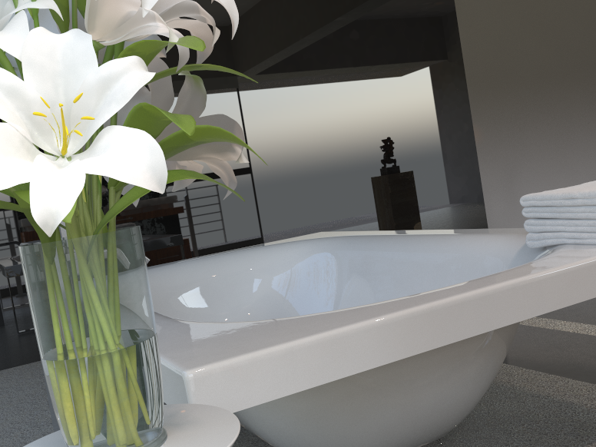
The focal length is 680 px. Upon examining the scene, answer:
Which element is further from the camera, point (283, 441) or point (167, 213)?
point (167, 213)

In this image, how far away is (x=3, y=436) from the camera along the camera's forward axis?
2559mm

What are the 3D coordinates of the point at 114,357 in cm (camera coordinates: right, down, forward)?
(-21, 15, 76)

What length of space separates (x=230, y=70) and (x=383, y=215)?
13.7ft

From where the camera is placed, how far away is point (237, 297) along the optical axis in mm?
2928

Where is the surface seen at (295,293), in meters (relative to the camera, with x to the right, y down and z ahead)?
(-0.01, 0.30, 2.93)

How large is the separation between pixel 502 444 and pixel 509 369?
638 millimetres

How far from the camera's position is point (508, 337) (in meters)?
1.67

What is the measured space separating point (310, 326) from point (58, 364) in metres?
0.54

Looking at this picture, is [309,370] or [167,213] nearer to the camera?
[309,370]

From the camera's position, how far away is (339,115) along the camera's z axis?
4786 millimetres

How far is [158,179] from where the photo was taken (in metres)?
0.65

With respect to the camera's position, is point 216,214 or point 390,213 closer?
point 216,214

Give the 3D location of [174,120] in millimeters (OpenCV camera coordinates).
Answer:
(-126, -106, 696)

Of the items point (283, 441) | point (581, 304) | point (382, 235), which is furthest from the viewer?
point (581, 304)

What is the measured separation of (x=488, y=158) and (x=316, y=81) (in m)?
1.61

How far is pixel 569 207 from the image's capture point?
1.65 m

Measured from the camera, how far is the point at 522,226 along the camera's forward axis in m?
5.53

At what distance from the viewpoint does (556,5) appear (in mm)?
5762

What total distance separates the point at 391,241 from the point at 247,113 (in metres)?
2.18

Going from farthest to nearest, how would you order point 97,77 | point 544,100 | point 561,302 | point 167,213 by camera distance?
point 544,100 → point 167,213 → point 561,302 → point 97,77

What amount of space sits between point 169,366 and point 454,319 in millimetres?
527

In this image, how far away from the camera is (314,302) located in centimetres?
287
